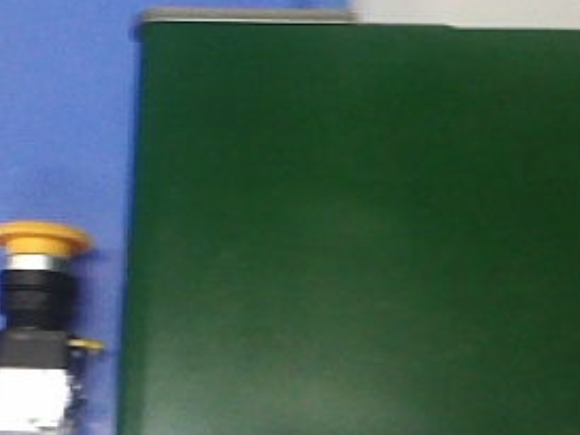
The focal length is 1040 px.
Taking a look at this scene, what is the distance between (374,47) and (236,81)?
4.9 cm

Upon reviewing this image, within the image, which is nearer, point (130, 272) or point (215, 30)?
point (130, 272)

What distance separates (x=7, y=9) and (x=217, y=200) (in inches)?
6.33

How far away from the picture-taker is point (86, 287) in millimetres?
395

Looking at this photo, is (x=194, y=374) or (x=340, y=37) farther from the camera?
(x=340, y=37)

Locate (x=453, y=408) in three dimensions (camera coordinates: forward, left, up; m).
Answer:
(0.318, -0.048, -0.057)

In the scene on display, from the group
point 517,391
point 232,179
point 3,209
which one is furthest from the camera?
point 3,209

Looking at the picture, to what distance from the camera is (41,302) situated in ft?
1.198

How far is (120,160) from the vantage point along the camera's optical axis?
41.4 centimetres

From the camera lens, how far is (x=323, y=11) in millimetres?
364

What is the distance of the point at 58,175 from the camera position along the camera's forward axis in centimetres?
41.2

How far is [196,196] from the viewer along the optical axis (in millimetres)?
341

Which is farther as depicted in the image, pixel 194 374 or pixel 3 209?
pixel 3 209

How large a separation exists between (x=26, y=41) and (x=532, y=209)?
0.729 feet

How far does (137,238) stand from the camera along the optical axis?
0.336 meters

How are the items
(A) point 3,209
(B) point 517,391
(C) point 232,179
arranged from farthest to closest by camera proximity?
(A) point 3,209 > (C) point 232,179 > (B) point 517,391

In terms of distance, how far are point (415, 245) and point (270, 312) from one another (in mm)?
51

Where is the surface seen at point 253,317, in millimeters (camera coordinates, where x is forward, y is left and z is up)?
(327, 11, -31)

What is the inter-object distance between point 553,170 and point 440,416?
8.9cm

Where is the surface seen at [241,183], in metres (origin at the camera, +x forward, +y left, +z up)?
(0.343, 0.016, 0.011)

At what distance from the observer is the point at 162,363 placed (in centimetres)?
32.2

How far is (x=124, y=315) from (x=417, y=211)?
0.326 feet

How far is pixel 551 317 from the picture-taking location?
32.8cm
